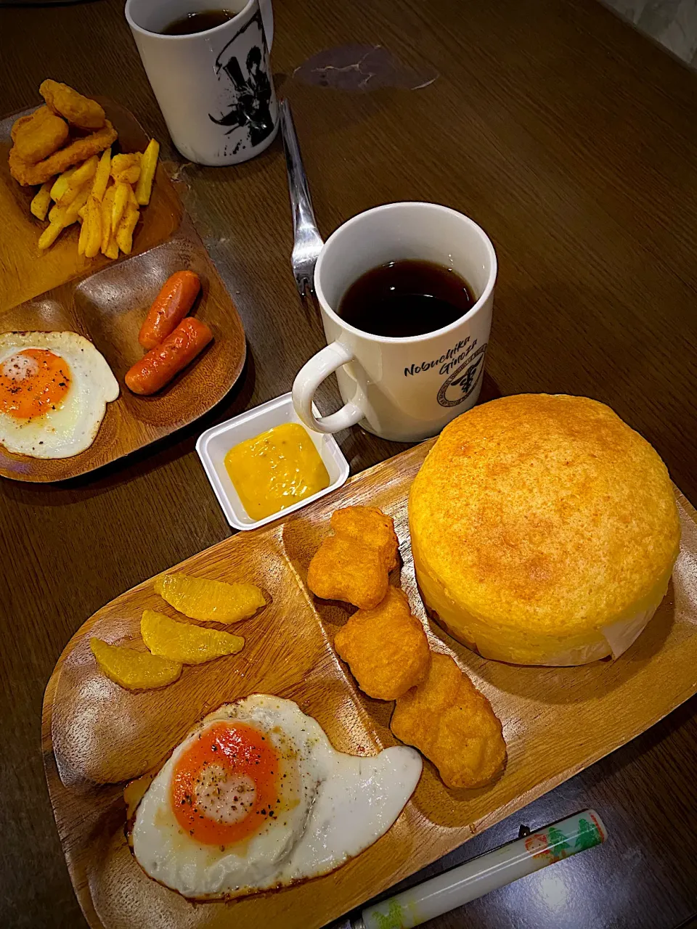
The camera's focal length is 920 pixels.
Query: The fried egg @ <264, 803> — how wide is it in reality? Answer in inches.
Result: 3.1 inches
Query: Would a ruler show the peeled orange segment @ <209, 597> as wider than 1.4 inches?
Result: no
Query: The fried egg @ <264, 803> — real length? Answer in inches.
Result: 4.9 inches
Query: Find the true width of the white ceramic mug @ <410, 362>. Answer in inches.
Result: 3.0 inches
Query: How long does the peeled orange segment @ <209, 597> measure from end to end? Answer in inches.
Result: 1.9 inches
